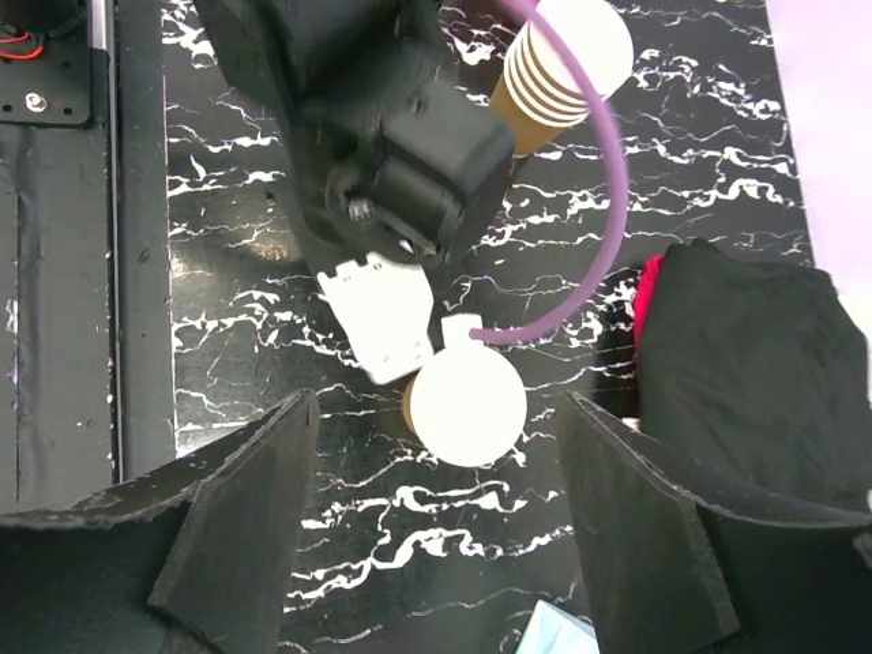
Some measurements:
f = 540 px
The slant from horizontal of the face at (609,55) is 2 degrees.
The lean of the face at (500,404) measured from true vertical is 89 degrees.
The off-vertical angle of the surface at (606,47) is 88 degrees.
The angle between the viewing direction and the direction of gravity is 18 degrees.
